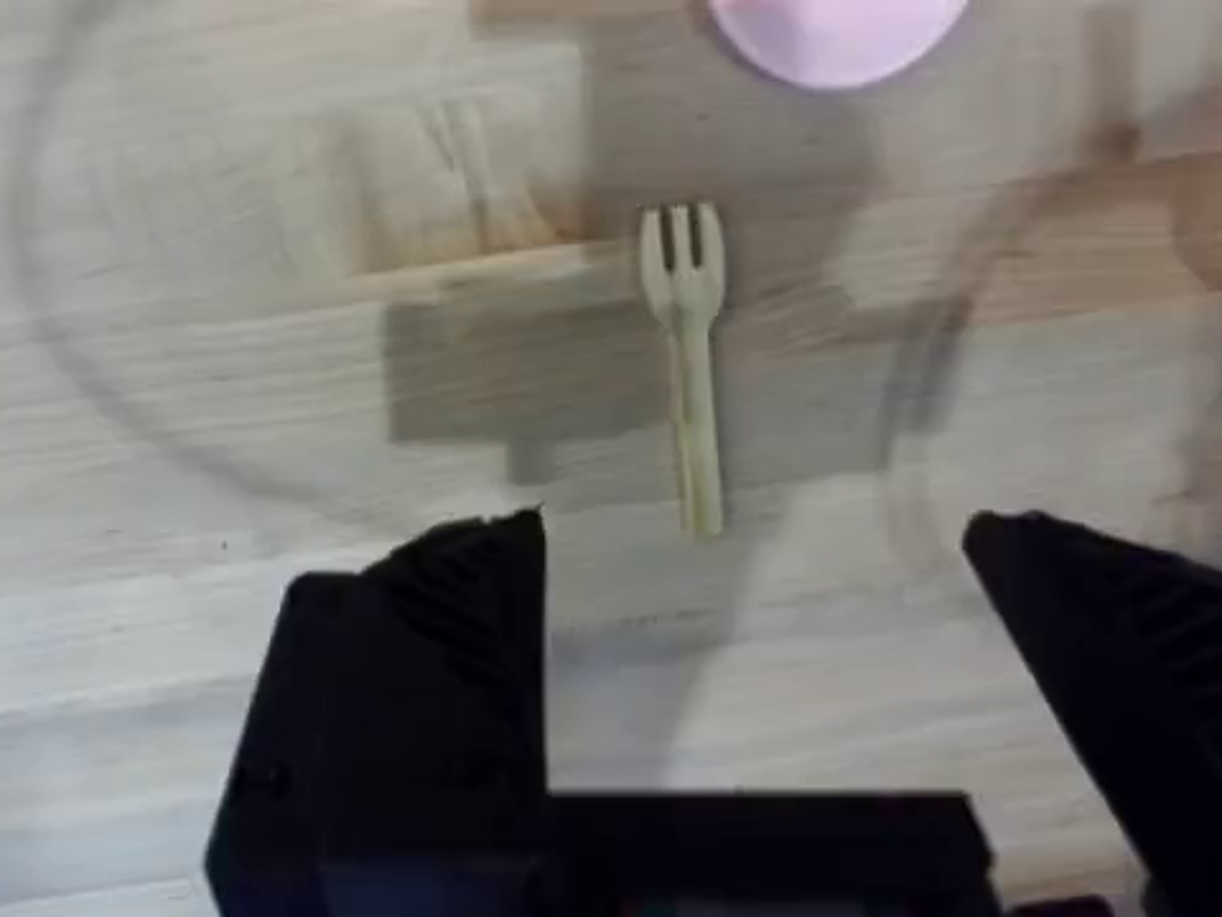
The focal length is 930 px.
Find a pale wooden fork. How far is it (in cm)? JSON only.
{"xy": [688, 357], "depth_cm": 29.6}
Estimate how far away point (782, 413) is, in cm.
30.8
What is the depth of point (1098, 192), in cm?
28.7
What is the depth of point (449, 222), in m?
0.277
